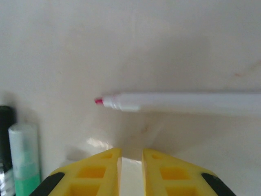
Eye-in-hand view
Q1. Which is at less depth: the surface at (16, 152) or the uncapped pen at (179, 102)?
A1. The uncapped pen at (179, 102)

Q2. Which is at less depth: the surface at (247, 61) or the surface at (94, 99)?
A2. The surface at (247, 61)

Q3. Which is at less depth: the surface at (260, 143) or the surface at (67, 102)?
A3. The surface at (260, 143)

Q4. Can you tell how far the surface at (173, 128) is from the camera, in mm?
A4. 85 mm

Q5. Distance of the surface at (235, 82) from camera < 110 mm? (yes/no)
A5. Yes

